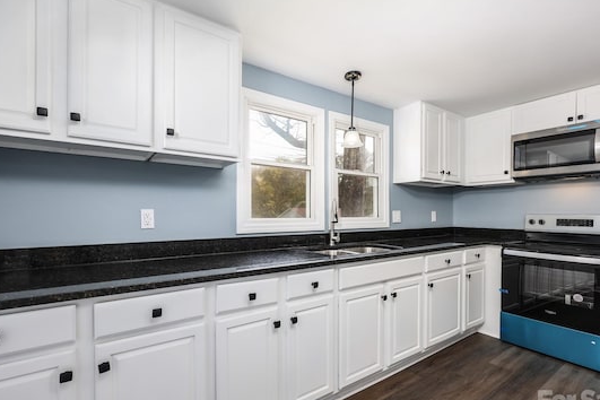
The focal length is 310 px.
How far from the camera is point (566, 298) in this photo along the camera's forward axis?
2.49 meters

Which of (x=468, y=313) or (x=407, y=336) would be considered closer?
(x=407, y=336)

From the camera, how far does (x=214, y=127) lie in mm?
1769

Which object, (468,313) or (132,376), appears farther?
(468,313)

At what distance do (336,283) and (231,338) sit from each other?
2.37 feet

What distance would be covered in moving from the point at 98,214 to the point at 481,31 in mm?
2491

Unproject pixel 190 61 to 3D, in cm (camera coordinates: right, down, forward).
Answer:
(-61, -76, 171)

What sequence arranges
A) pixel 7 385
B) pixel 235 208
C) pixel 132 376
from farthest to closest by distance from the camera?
1. pixel 235 208
2. pixel 132 376
3. pixel 7 385

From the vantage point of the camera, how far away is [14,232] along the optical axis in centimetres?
145

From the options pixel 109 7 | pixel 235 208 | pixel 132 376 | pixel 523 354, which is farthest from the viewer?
pixel 523 354

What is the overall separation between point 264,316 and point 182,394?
500 mm

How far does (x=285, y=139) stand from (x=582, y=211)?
287 cm

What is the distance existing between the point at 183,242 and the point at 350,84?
1.88 metres

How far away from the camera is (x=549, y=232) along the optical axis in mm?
3085

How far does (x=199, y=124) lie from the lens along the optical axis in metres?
1.72

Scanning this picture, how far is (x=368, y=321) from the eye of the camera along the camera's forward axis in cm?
205

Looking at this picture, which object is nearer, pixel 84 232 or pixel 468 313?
pixel 84 232

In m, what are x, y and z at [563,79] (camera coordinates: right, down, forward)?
(2.16, -0.98, 2.64)

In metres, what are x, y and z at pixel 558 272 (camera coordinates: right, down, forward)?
(2.12, 0.61, 2.55)

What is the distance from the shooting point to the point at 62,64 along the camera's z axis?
1.36m

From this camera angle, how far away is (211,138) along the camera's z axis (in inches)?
69.3

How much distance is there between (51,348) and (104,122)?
0.99 metres

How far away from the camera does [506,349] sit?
108 inches
